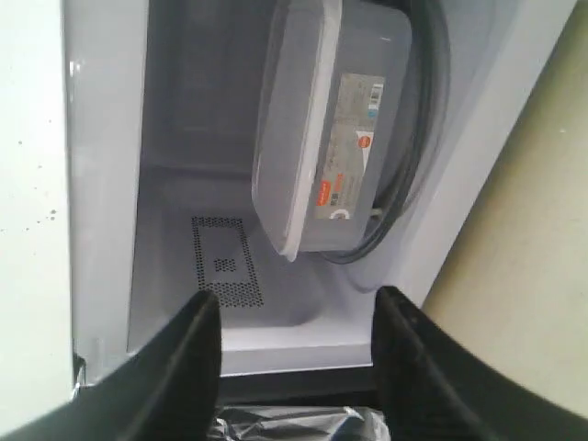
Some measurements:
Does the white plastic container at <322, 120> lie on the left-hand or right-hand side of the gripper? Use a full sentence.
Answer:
The lateral correction needed for the white plastic container at <322, 120> is to the right.
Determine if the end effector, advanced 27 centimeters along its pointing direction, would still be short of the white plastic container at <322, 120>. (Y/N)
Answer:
N
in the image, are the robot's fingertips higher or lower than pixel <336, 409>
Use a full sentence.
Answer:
The robot's fingertips are higher in the image.
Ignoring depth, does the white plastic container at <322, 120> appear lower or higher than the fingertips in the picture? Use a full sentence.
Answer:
In the picture, the white plastic container at <322, 120> appears higher than the fingertips.
